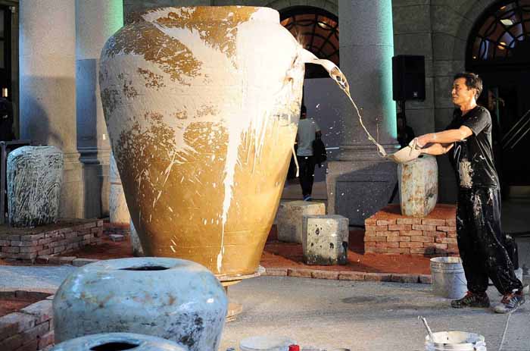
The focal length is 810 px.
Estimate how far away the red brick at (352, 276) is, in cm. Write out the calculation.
Endpoints: (338, 276), (363, 276)
Actual size ~ 22.6 cm
Size in the image = 363 - 338 = 25 px
Depth = focal length * actual size / size in the image = 810 * 22.6 / 25 = 732.2 cm
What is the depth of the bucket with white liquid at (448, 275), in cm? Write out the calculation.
Endpoints: (449, 256), (449, 299)
Actual size ~ 32.4 cm
Size in the image = 299 - 256 = 43 px
Depth = focal length * actual size / size in the image = 810 * 32.4 / 43 = 610.3 cm
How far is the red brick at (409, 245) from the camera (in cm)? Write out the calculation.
Endpoints: (399, 244), (422, 244)
Actual size ~ 23.4 cm
Size in the image = 422 - 399 = 23 px
Depth = focal length * actual size / size in the image = 810 * 23.4 / 23 = 824.1 cm
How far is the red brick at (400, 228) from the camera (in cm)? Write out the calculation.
Endpoints: (388, 227), (411, 227)
Actual size ~ 23.7 cm
Size in the image = 411 - 388 = 23 px
Depth = focal length * actual size / size in the image = 810 * 23.7 / 23 = 834.7 cm
